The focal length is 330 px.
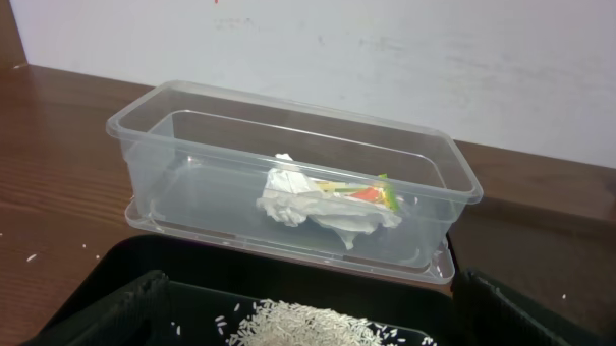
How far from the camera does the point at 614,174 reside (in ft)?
1.957

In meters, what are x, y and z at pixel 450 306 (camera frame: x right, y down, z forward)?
(0.108, 0.101, 0.249)

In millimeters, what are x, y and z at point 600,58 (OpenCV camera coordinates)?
(473, -186, 523)

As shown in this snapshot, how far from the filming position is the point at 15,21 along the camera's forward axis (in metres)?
0.576

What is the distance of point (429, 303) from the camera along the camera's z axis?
25.7 cm

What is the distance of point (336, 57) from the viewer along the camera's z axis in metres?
0.553

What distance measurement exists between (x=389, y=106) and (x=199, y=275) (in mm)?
447

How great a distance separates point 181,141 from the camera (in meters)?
0.261

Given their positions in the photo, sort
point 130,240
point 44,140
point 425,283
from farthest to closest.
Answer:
1. point 44,140
2. point 425,283
3. point 130,240

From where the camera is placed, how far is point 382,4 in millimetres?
508

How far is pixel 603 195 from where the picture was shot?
0.518m

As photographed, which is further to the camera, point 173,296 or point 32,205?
point 32,205

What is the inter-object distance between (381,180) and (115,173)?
304 millimetres

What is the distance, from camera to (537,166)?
1.888 ft

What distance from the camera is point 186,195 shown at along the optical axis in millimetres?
302

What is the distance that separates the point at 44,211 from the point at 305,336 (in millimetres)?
276

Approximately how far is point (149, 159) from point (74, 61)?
476 millimetres

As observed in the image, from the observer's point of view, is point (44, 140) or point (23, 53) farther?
point (23, 53)

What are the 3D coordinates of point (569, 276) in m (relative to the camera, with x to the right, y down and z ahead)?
(0.281, 0.111, 0.350)

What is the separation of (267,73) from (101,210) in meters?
0.351

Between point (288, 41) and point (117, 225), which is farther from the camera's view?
point (288, 41)

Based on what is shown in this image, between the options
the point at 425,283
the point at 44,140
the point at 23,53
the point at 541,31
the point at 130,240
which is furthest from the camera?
the point at 23,53

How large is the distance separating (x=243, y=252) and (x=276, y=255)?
0.061 metres
